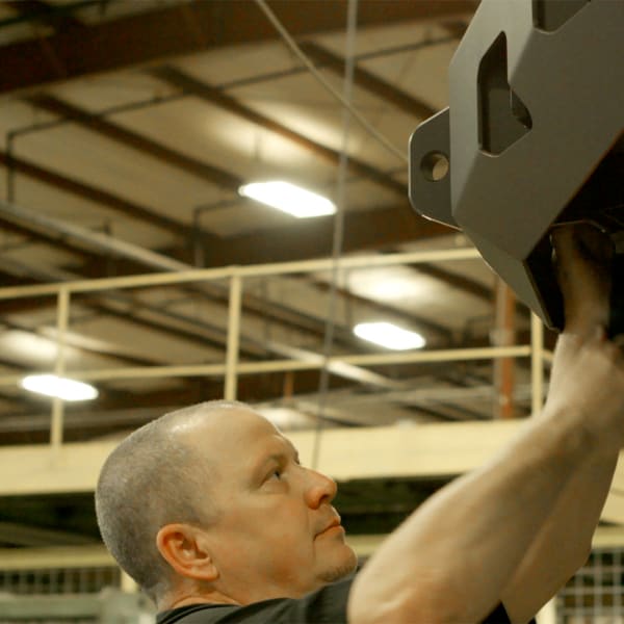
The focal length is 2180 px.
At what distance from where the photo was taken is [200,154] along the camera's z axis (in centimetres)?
2001

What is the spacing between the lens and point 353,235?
71.3ft

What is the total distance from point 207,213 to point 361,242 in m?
1.65

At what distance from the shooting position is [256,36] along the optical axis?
1618 cm

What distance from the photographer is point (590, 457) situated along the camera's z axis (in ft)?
6.72

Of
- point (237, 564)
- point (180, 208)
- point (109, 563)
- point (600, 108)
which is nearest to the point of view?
point (600, 108)

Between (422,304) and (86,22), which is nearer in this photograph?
(86,22)

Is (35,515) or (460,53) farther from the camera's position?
(35,515)

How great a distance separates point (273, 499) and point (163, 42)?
14.2 m

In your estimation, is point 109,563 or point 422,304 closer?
point 109,563

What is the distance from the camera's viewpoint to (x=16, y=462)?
576 inches

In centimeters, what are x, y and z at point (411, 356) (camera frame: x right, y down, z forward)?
(58, 26, 1271)

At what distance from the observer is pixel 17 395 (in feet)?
97.2

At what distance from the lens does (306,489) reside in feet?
9.19

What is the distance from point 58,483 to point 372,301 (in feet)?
37.3

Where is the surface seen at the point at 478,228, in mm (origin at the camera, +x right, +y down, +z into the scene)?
(151, -76, 1970)

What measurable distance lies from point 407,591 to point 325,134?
17295 mm

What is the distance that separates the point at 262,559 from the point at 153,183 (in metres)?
18.3

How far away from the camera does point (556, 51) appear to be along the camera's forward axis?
5.74ft

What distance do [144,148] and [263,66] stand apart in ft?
7.90

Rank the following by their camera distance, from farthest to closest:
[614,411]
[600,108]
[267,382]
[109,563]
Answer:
[267,382] > [109,563] > [614,411] > [600,108]

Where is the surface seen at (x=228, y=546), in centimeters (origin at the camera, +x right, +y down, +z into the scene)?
(-11, 30, 278)

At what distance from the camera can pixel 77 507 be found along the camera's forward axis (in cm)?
1680
